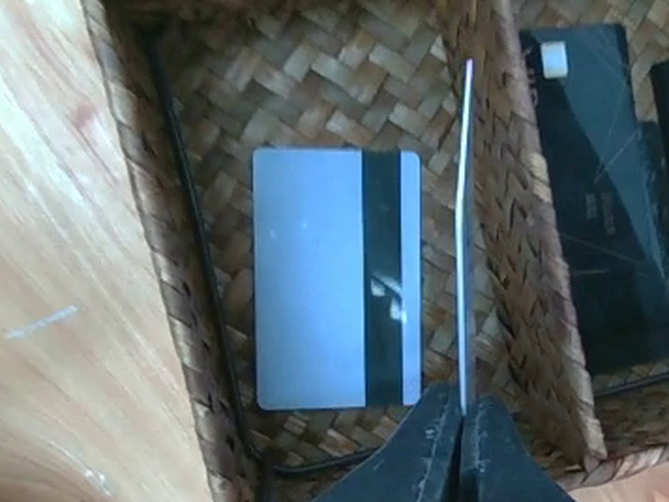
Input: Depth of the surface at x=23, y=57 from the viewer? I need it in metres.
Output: Roughly 0.274 metres
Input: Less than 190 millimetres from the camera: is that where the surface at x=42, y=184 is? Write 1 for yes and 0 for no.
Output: 0
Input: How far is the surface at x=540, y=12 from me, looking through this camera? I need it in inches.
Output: Roughly 10.8 inches
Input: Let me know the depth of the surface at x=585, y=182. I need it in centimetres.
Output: Roughly 27.3 centimetres
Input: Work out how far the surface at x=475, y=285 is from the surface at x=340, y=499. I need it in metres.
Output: Roughly 0.185 metres
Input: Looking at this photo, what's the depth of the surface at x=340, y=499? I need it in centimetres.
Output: Roughly 9.6 centimetres
